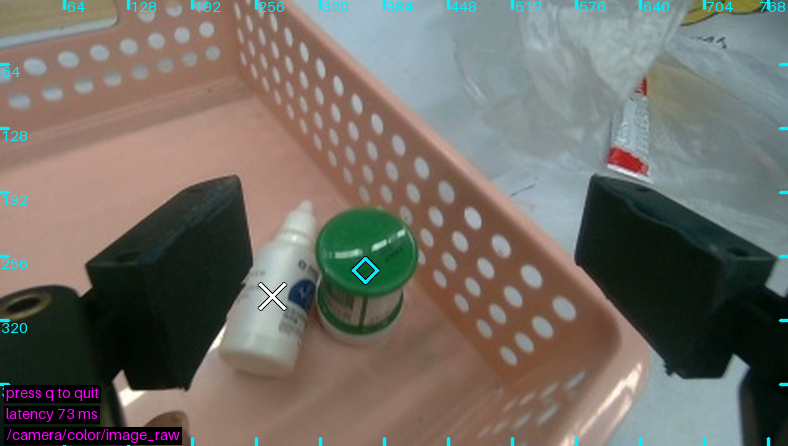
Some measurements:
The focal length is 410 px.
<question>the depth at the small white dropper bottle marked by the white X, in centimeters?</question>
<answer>16.3</answer>
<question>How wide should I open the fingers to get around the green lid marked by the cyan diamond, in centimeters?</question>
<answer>3.8</answer>
